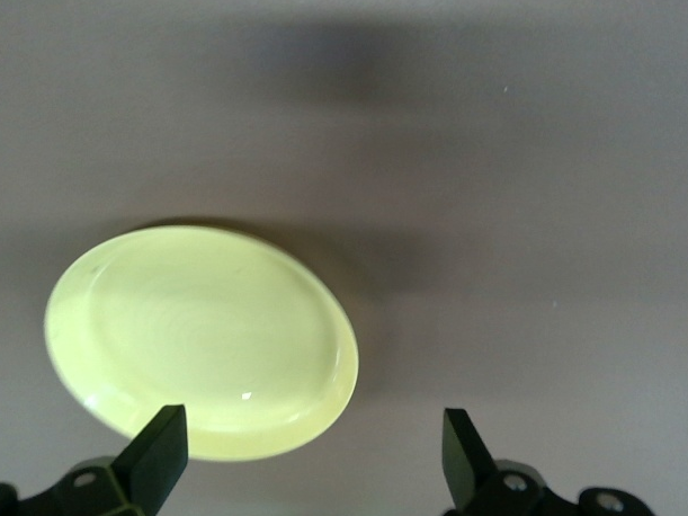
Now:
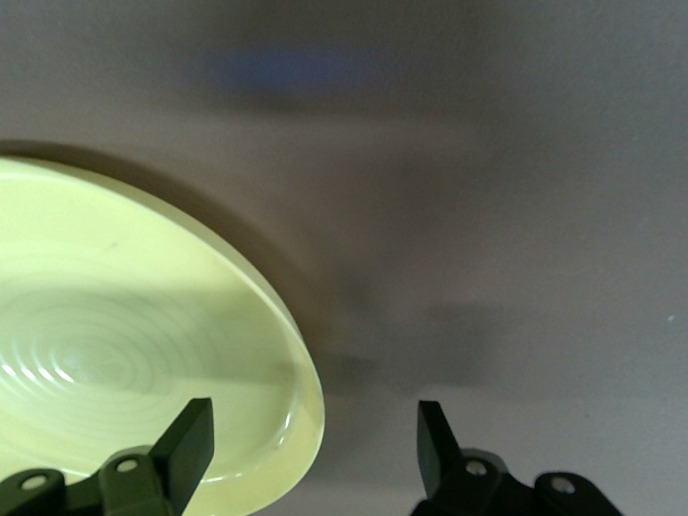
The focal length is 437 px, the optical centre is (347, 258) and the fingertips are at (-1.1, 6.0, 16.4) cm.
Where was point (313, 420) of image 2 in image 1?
[346, 384]
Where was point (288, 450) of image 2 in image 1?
[327, 403]
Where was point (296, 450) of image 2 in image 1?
[332, 403]
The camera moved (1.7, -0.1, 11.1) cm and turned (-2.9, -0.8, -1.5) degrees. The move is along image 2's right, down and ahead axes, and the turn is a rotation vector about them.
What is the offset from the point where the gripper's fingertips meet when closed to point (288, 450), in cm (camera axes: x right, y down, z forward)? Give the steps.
In image 1: (327, 403)
Lens distortion: small
Without the rotation = (327, 403) rotated by (2.9, 0.8, 1.5) degrees = (330, 378)
Parallax in y = 378 - 450 = -72 px
Pixels from centre = 378 - 258 = 120 px
Depth = (focal length × move down - pixels from centre × move ahead) / parallax = (437 × (-0.1) - 120 × 11.1) / (-72) = (-43.7 - 1332) / (-72) = -1375.7 / (-72) = 19.1 cm
Right of the camera = (x - centre x) × depth / focal length = (288 - 347) × 19.1 / 437 = -2.6 cm
Down from the camera = (y - centre y) × depth / focal length = (450 - 258) × 19.1 / 437 = 8.4 cm
From the fingertips = (right, down, depth) - fingertips = (-2.6, 8.4, 19.1) - (-1.1, 6.0, 16.4) = (-1.5, 2.4, 2.7) cm
Is that point where the fingertips would close? no
